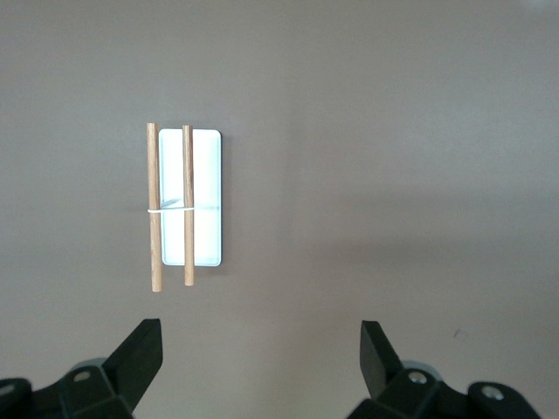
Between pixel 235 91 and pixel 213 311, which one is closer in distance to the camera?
pixel 235 91

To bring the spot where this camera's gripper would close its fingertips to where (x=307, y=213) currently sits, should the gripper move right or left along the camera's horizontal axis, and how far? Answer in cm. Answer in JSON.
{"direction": "right", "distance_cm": 5.4}

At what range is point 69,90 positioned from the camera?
1.877 feet

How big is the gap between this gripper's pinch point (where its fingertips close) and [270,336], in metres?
0.50

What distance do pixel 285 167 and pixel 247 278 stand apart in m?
0.21

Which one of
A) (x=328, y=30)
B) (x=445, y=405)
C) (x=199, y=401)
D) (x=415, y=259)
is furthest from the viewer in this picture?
(x=199, y=401)

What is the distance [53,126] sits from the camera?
1.905ft

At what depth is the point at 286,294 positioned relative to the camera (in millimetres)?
623

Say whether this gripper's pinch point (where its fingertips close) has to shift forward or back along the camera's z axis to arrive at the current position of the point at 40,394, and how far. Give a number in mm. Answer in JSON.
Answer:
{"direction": "back", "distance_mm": 60}

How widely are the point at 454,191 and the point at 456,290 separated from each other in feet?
0.60

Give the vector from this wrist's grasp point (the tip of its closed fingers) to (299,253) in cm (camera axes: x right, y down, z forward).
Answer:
(4.1, 1.0, 44.7)

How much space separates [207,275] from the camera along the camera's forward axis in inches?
24.33

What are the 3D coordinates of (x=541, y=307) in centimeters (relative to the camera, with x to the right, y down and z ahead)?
(48.4, 17.6, 62.6)

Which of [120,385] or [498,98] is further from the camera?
[498,98]

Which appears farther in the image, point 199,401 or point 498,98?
point 199,401

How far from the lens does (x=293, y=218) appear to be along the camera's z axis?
603 millimetres

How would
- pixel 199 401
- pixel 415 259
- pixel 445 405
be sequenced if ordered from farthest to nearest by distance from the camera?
pixel 199 401, pixel 415 259, pixel 445 405

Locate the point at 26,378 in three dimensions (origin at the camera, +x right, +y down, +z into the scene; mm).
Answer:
(-492, 318, 647)

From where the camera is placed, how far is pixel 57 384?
106mm

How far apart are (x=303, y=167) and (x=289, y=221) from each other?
0.323 feet

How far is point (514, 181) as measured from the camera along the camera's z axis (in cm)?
59.2

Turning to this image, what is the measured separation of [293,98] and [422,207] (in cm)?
29.5

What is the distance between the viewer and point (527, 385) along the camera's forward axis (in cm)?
64.8

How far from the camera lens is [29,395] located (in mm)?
101

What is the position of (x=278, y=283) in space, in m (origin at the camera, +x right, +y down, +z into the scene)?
(-0.007, 0.128, 0.620)

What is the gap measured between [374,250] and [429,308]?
15.4 centimetres

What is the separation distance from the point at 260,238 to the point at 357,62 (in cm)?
34.4
